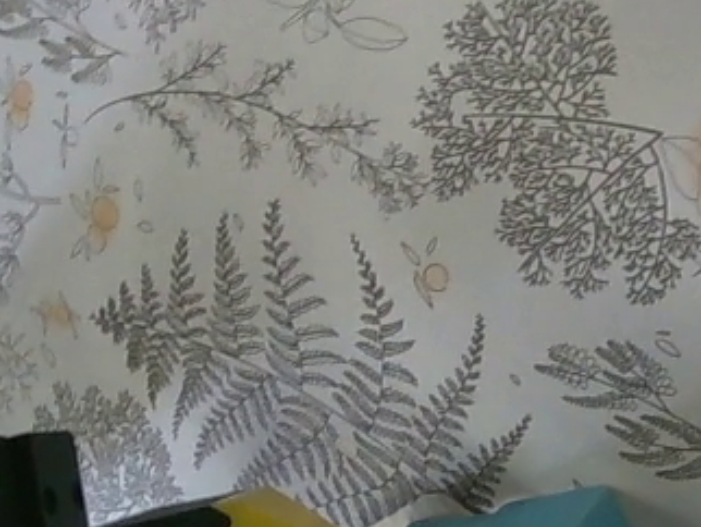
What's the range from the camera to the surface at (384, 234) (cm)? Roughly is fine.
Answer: 23 centimetres.
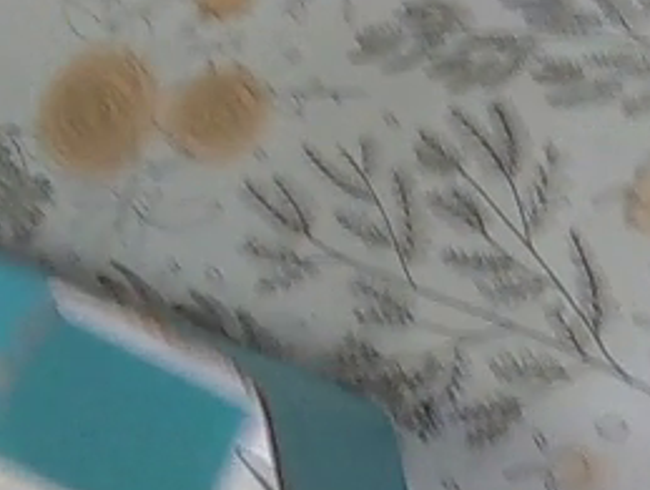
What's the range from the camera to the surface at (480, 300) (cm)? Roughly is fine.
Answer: 26 centimetres.
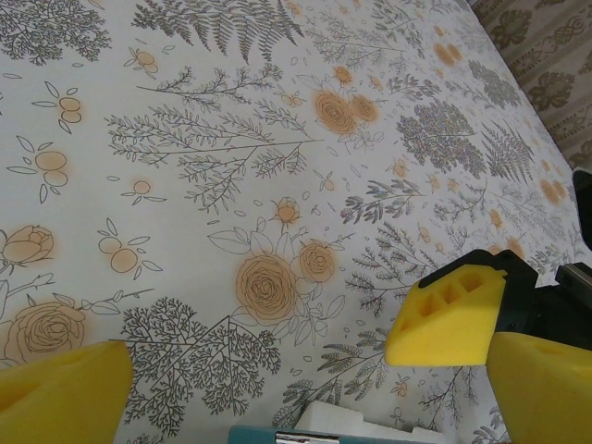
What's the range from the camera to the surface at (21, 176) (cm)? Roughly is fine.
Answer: 17 centimetres.
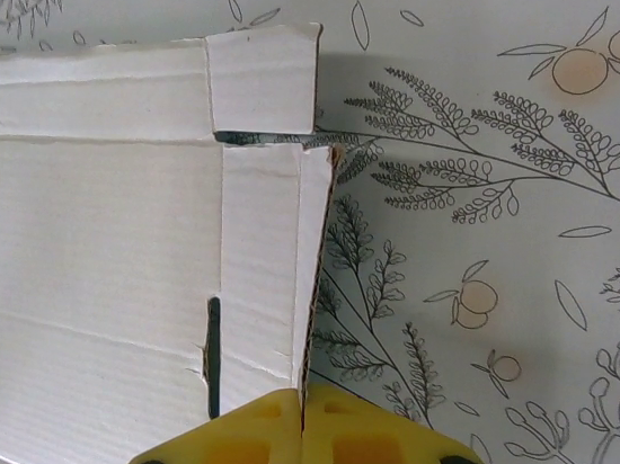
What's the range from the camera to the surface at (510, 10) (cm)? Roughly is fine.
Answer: 11 centimetres.
